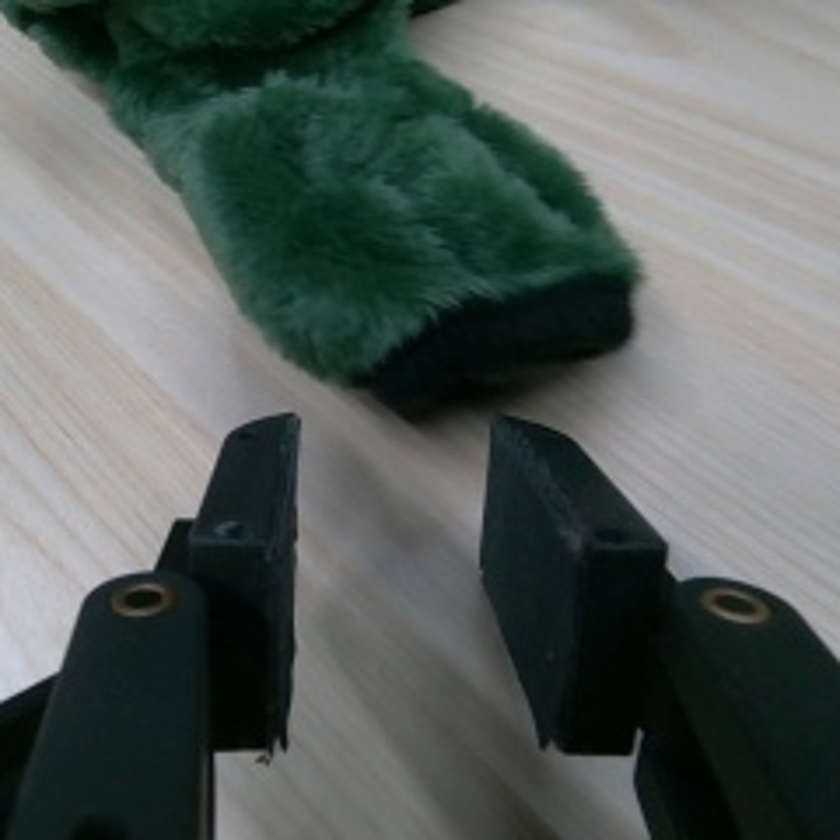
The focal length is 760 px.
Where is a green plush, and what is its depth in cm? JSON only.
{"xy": [428, 267], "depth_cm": 11.6}
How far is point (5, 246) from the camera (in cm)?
16.6
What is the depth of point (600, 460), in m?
0.124
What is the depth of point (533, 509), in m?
0.081
